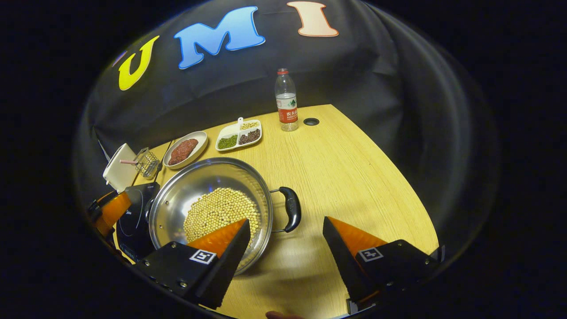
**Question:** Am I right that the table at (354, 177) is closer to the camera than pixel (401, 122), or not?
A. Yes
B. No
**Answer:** A

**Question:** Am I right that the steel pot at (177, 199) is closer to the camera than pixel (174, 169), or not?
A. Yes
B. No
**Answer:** A

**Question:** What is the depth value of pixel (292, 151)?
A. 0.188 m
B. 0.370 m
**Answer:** B

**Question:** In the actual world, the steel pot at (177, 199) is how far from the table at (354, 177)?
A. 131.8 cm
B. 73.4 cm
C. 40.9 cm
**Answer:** C

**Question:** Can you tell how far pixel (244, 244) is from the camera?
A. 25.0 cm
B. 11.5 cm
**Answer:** B

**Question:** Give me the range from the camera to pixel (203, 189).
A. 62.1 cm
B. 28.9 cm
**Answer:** B

